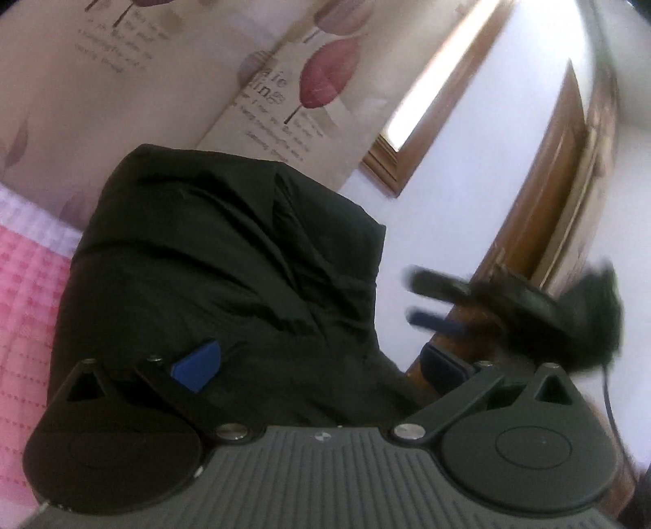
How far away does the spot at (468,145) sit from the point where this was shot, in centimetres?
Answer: approximately 67.7 centimetres
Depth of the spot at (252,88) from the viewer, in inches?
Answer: approximately 14.9 inches
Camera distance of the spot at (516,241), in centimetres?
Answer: approximately 95.7 centimetres
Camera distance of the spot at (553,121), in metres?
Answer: approximately 0.834 metres
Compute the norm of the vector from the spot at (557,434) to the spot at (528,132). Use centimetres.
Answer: approximately 108.4 centimetres
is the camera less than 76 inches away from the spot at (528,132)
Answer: yep
